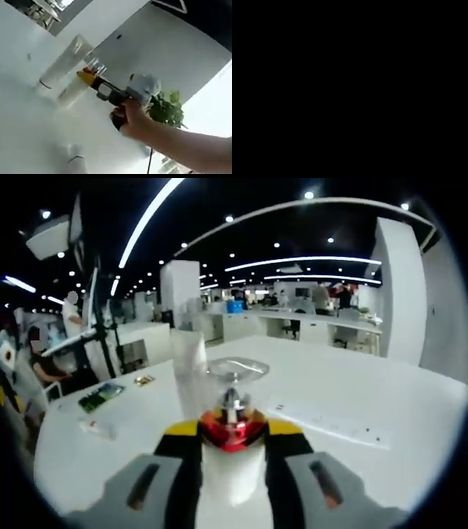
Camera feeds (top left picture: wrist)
Q: What's farther from the viewpoint: the tall white squeeze tube @ column 64, row 60 or the surface at column 164, row 88? Reply in plain English.
A: Seen from the camera, of the tall white squeeze tube @ column 64, row 60 and the surface at column 164, row 88 the further one is the surface at column 164, row 88.
Q: What's farther from the viewpoint: the surface at column 143, row 71 or the surface at column 211, row 160? Reply in plain English.
A: Seen from the camera, of the surface at column 143, row 71 and the surface at column 211, row 160 the further one is the surface at column 143, row 71.
Q: What's farther from the viewpoint: the surface at column 129, row 99 or the surface at column 218, row 93? Reply in plain English.
A: Seen from the camera, of the surface at column 129, row 99 and the surface at column 218, row 93 the further one is the surface at column 218, row 93.
Q: Find the distance between the surface at column 170, row 131 and the camera. (Unit: cm) Reply in plain English.
A: Seen from the camera, the surface at column 170, row 131 lies at a depth of 39.4 centimetres.
Q: Find the depth of the surface at column 155, row 83. (Unit: cm) Reply in plain English.
A: Looking through the camera, the surface at column 155, row 83 is about 41.9 centimetres away.
Q: how far the surface at column 129, row 99 from the tall white squeeze tube @ column 64, row 60
(Unit: cm) Reply in plain English.
A: The tall white squeeze tube @ column 64, row 60 lies at a distance from the surface at column 129, row 99 of about 18.0 centimetres.
